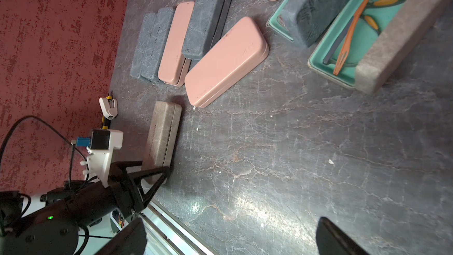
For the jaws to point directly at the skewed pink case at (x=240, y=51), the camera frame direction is up.
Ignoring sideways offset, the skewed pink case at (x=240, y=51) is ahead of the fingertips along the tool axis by 23.6 cm.
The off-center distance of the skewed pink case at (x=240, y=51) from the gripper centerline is 1.4 cm right.
